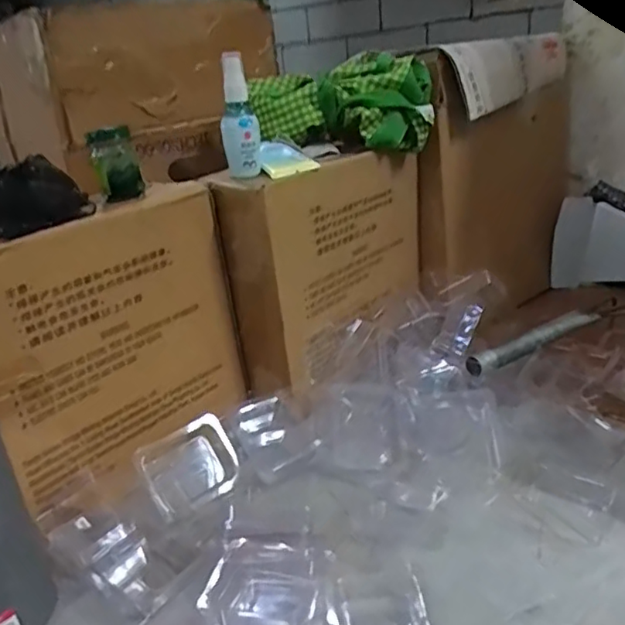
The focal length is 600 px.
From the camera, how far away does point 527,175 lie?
0.918 m

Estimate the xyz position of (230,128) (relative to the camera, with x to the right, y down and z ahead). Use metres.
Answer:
(-0.084, -0.188, 0.617)

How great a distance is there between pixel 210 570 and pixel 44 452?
18.6 centimetres

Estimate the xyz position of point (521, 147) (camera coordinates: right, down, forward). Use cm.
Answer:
(30.8, -24.3, 88.7)

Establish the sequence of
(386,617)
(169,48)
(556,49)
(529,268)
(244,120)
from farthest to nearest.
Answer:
(529,268), (556,49), (169,48), (244,120), (386,617)

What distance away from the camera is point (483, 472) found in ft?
1.874

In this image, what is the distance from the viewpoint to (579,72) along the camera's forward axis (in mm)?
943

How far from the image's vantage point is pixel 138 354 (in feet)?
1.937

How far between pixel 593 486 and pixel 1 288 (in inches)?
20.95

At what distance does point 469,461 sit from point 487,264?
395 millimetres

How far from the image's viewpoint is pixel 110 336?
562 millimetres

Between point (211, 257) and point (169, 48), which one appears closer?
point (211, 257)

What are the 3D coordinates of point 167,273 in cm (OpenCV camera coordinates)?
(-14.4, -3.9, 59.7)

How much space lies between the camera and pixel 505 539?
49.6 cm

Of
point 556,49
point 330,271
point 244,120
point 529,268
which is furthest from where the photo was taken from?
point 529,268

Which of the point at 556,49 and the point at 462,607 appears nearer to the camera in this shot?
the point at 462,607

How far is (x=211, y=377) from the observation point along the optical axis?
667 mm

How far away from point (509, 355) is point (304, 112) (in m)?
0.369

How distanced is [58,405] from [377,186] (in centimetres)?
43.0

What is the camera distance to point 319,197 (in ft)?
2.131

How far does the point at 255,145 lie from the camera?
634 millimetres

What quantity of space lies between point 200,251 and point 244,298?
77 mm

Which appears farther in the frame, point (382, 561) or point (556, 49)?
point (556, 49)
